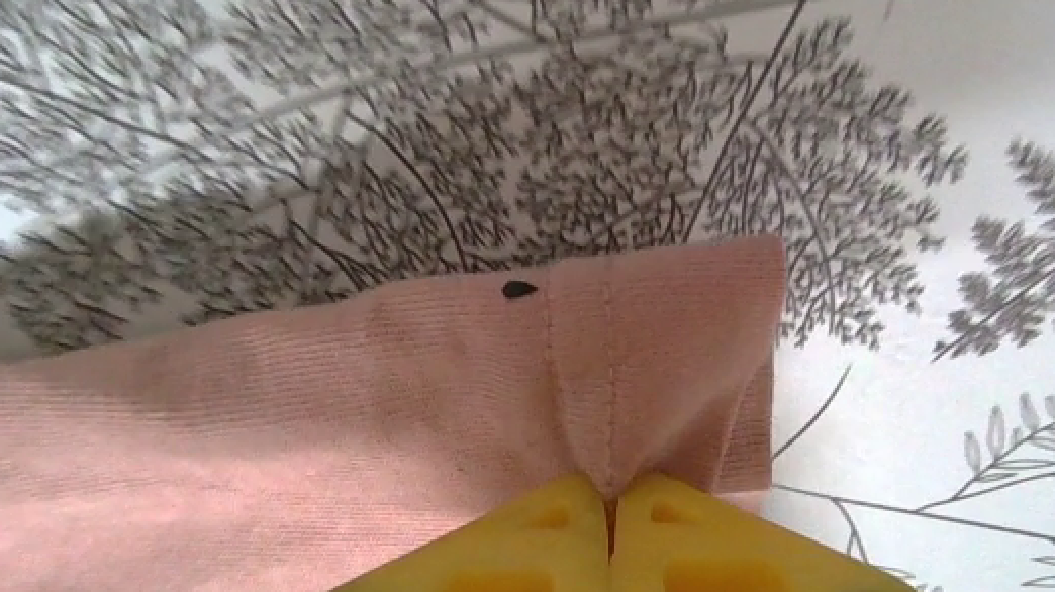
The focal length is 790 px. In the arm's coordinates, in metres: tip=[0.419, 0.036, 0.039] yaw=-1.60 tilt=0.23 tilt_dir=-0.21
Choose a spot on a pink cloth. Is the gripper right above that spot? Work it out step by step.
Pink cloth: pixel (158, 496)
Going straight down, the gripper lands at: (604, 481)
Error right in the picture ~ -0.064 m
Error up in the picture ~ -0.008 m
Picture right, in the arm's axes = (cos(yaw), sin(yaw)) = (cos(-1.60), sin(-1.60)) = (-0.029, -1.000)
Picture up, in the arm's axes = (-sin(yaw), cos(yaw)) = (1.000, -0.029)
Move = error right * picture right + error up * picture up = -0.064 * (-0.029, -1.000) + (-0.008) * (1.000, -0.029) = (-0.006, 0.064) m
Target = tip + move = (0.419, 0.036) + (-0.006, 0.064) = (0.413, 0.100) m
Distance to move = sqrt((-0.006)**2 + 0.064**2) = 0.064 m
Lined up (within 0.02 m)? 0.064 >= 0.02, so no
